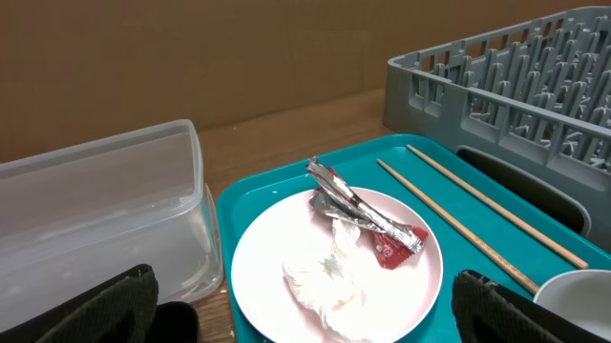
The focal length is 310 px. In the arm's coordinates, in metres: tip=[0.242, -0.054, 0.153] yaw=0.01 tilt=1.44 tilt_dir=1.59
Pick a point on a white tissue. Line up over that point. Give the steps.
White tissue: pixel (319, 271)
Where the gripper would land: below the image
Gap right in the image ≈ -0.005 m
Gap up in the image ≈ 0.125 m
Image right, in the arm's axes = (cos(yaw), sin(yaw)) = (cos(0.01), sin(0.01)) = (1.000, 0.010)
Image up, in the arm's axes = (-sin(yaw), cos(yaw)) = (-0.010, 1.000)
Move = gap right × image right + gap up × image up = -0.005 × (1.000, 0.010) + 0.125 × (-0.010, 1.000) = (-0.006, 0.125) m
New position = tip + move = (0.242, -0.054) + (-0.006, 0.125) = (0.236, 0.071) m
Distance to move = √((-0.006)² + 0.125²) = 0.125 m
Lined up already (within 0.02 m)? 0.125 ≥ 0.02, so no
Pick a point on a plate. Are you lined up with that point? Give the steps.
Plate: pixel (289, 229)
Where the gripper would land: below the image
Gap right in the image ≈ -0.034 m
Gap up in the image ≈ 0.179 m
Image right, in the arm's axes = (cos(yaw), sin(yaw)) = (cos(0.01), sin(0.01)) = (1.000, 0.010)
Image up, in the arm's axes = (-sin(yaw), cos(yaw)) = (-0.010, 1.000)
Move = gap right × image right + gap up × image up = -0.034 × (1.000, 0.010) + 0.179 × (-0.010, 1.000) = (-0.036, 0.179) m
New position = tip + move = (0.242, -0.054) + (-0.036, 0.179) = (0.206, 0.125) m
Distance to move = √((-0.036)² + 0.179²) = 0.183 m
Lined up (within 0.02 m)? 0.183 ≥ 0.02, so no
